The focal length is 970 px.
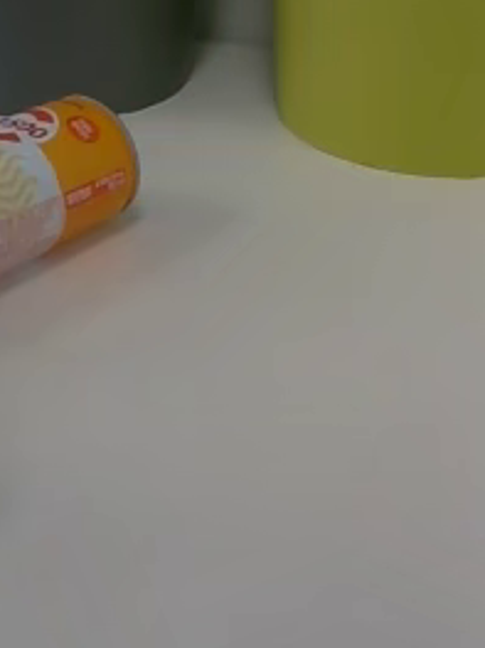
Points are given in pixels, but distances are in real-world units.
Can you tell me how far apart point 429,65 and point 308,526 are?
0.265 meters

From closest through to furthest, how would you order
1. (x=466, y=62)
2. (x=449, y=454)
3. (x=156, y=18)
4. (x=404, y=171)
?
(x=449, y=454)
(x=466, y=62)
(x=404, y=171)
(x=156, y=18)

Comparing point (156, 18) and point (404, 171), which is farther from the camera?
point (156, 18)

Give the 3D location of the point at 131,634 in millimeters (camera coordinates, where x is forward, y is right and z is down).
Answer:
(245, -28, 79)

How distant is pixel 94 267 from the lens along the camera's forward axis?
39.9cm

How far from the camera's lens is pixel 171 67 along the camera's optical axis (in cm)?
56.5

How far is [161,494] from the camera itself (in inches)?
11.37

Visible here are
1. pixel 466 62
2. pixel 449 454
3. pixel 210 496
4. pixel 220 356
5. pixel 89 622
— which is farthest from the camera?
pixel 466 62

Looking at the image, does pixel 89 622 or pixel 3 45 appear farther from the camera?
pixel 3 45

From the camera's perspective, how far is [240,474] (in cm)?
29.8

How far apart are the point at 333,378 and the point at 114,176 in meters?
0.127

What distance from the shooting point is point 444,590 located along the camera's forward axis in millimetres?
261

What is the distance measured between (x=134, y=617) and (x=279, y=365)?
123 millimetres

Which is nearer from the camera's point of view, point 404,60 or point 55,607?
point 55,607

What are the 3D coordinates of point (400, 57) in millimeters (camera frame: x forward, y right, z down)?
(463, 75, -126)

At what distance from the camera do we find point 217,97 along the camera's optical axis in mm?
569

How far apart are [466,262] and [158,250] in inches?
5.25

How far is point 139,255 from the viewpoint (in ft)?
1.342

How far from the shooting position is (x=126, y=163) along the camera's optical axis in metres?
0.402

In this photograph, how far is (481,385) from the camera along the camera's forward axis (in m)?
0.344

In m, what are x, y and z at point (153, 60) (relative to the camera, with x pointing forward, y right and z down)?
(0.546, -0.048, -0.145)

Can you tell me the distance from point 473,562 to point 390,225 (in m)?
0.209

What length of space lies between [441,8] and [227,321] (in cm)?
18.8
